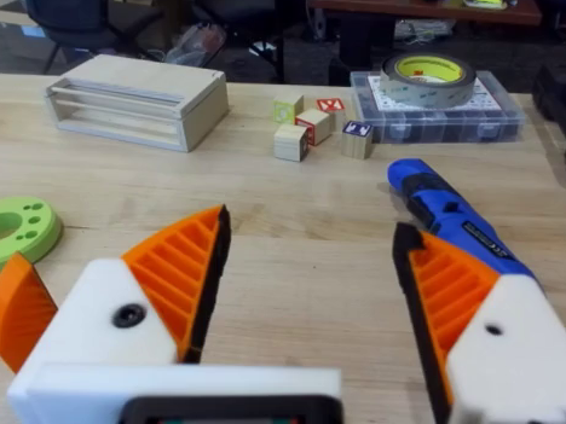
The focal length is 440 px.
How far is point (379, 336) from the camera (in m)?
0.326
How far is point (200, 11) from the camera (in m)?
2.292
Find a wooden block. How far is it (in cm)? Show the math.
Position in the image: (315, 120)
Edges: (306, 110), (325, 138)
Apparent size = √((325 - 306)² + (138 - 110)²) = 34 px
Physical size ≈ 3.9 cm
Depth = focal length × physical size / apparent size = 440 × 3.9 / 34 = 50.5 cm
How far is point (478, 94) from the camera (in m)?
0.549
